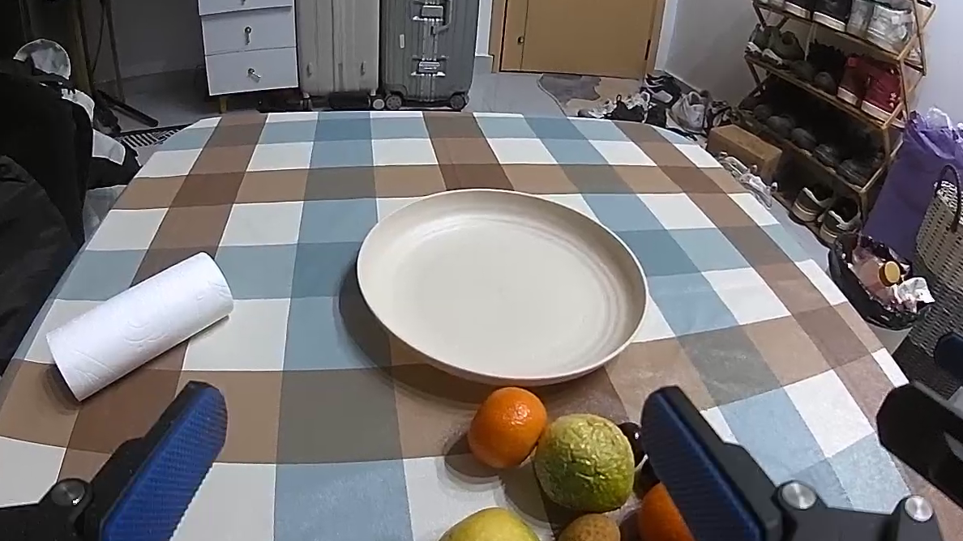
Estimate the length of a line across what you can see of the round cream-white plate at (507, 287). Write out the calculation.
True span ≈ 19.6 cm
Edges: (359, 252), (642, 320)
Apparent span = √((642 - 359)² + (320 - 252)²) = 291 px
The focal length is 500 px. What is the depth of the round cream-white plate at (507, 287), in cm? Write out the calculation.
Distance from the camera = focal length × true span / apparent span = 500 × 19.6 / 291 = 33.7 cm
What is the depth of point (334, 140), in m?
0.545
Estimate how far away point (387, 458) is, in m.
0.239
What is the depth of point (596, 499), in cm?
19.2
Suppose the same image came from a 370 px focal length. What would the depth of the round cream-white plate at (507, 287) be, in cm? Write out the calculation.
Distance from the camera = focal length × true span / apparent span = 370 × 19.6 / 291 = 24.9 cm
